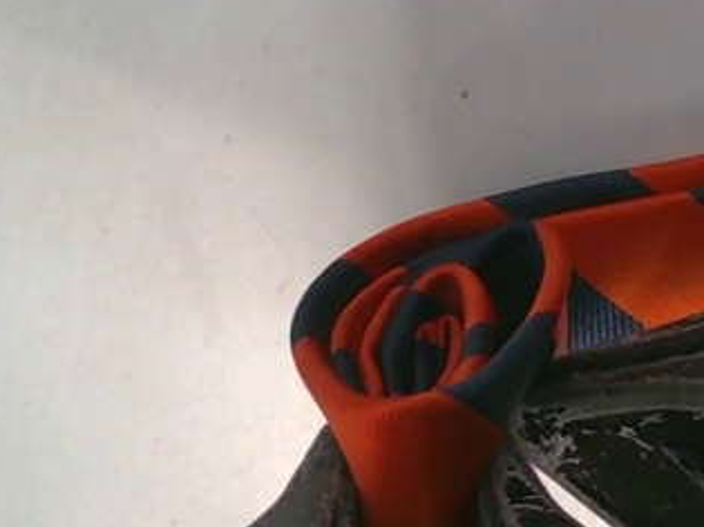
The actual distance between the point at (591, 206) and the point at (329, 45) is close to 0.05 m.
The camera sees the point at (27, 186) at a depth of 0.19 m.
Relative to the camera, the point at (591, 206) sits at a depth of 0.17 m.
